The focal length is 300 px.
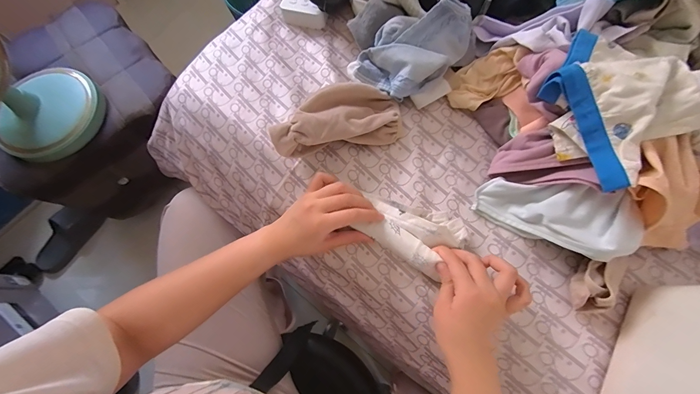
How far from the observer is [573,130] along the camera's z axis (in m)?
0.325

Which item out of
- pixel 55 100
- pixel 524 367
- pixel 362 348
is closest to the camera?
pixel 524 367

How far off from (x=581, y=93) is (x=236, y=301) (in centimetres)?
54.2

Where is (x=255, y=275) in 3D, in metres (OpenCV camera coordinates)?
(-0.123, 0.101, 0.385)

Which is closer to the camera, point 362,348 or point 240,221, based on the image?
point 240,221

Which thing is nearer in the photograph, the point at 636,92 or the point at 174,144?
the point at 636,92

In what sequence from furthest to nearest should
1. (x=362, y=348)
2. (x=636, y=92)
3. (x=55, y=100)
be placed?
(x=362, y=348) → (x=55, y=100) → (x=636, y=92)

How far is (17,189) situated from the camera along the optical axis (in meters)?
0.608

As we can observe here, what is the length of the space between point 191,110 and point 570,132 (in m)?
0.510

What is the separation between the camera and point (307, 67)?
47.0cm

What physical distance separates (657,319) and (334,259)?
1.186 feet

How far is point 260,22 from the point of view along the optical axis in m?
0.493

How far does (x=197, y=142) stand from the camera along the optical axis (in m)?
0.464

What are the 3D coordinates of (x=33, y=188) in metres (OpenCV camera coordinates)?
(-0.664, -0.017, 0.623)

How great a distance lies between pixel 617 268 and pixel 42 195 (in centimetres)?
100.7

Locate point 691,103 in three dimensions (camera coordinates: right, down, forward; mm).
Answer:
(340, -92, 296)

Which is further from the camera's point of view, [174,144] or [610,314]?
[174,144]

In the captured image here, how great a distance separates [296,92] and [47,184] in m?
0.599

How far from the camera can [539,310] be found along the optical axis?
0.361 metres

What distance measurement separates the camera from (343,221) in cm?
35.4

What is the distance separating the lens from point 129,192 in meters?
0.801

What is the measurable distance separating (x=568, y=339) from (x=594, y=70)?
0.991ft

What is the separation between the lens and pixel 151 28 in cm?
124.2
